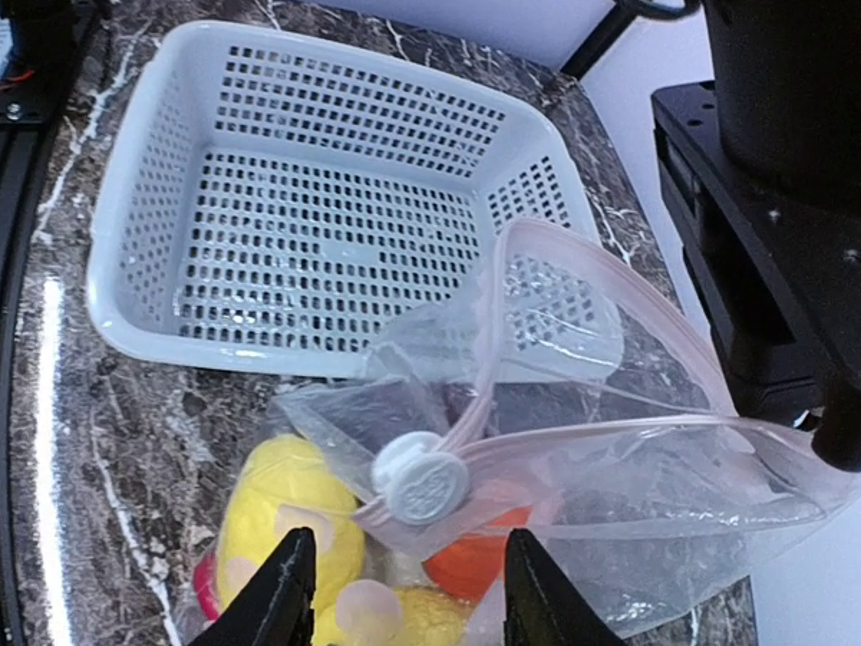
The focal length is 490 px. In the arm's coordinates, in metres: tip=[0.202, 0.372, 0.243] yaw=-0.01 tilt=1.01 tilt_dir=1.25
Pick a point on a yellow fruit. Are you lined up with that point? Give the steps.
Yellow fruit: at (286, 491)
Going straight down, the gripper lands at: (255, 540)
Offset right in the image ≈ -0.006 m (measured parallel to the ground, though from here the point appears right of the landing spot)
Offset up in the image ≈ 0.022 m
Image right, in the arm's axes = (cos(yaw), sin(yaw)) = (cos(-0.01), sin(-0.01)) = (1.000, -0.010)
Image up, in the arm's axes = (-sin(yaw), cos(yaw)) = (0.010, 1.000)
Move = offset right × image right + offset up × image up = -0.006 × (1.000, -0.010) + 0.022 × (0.010, 1.000) = (-0.006, 0.022) m
Goal = tip + move = (0.202, 0.372) + (-0.006, 0.022) = (0.196, 0.394) m
Distance to move = √((-0.006)² + 0.022²) = 0.023 m
Lined up (within 0.02 m)? 0.023 ≥ 0.02, so no
